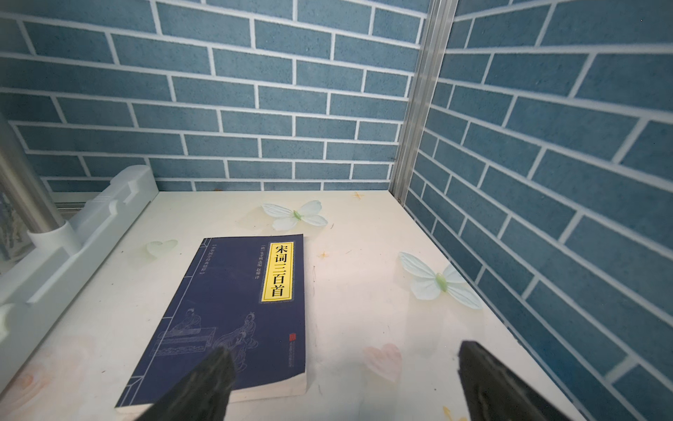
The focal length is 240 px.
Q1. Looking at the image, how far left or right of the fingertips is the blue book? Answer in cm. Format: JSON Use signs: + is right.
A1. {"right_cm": -10.8}

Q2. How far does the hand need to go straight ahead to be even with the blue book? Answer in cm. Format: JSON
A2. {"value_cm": 11.8}

